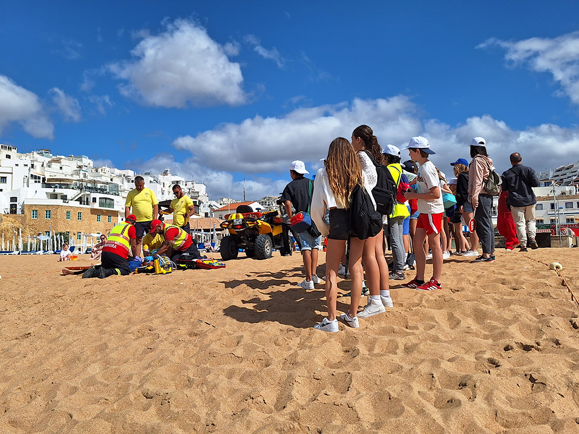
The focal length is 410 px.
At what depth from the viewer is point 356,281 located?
3.37 meters

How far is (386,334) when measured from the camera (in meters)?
3.30

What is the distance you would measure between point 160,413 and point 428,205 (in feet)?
10.4

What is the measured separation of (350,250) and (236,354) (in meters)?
1.25

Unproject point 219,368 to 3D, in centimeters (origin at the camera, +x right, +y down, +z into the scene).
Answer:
(-51, 111, 299)

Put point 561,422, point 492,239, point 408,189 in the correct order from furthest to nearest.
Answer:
point 492,239
point 408,189
point 561,422

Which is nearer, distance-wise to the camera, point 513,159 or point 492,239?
point 492,239

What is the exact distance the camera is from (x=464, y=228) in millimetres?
10367

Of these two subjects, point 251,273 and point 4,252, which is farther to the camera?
point 4,252

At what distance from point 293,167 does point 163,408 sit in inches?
137

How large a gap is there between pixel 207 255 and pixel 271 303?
13098 millimetres

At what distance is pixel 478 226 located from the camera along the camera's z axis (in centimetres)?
572

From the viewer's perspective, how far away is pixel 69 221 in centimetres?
5072

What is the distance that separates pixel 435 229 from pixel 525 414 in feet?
7.57

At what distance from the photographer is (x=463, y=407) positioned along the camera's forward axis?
221 cm

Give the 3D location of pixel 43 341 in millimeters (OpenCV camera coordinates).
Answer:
(-2433, 1235, 4043)

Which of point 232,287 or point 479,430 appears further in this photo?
point 232,287

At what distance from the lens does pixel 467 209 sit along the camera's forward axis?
6391 millimetres

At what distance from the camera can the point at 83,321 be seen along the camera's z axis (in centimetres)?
448

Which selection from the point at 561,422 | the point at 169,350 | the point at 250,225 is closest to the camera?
the point at 561,422

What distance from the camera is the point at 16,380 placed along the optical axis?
325cm

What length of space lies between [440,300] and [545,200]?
67741 mm

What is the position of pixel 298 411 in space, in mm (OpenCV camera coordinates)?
(51, 1133, 2375)
